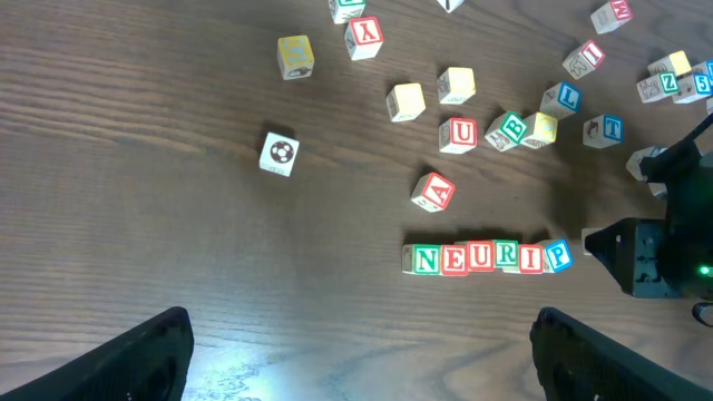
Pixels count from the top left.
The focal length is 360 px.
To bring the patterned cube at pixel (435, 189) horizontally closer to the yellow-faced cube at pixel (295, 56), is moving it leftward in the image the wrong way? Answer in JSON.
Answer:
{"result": "no"}
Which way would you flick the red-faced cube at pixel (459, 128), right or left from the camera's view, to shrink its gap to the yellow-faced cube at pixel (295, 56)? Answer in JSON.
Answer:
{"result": "left"}
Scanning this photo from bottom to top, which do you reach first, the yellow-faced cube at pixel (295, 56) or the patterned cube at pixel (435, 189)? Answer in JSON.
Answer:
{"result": "the patterned cube"}
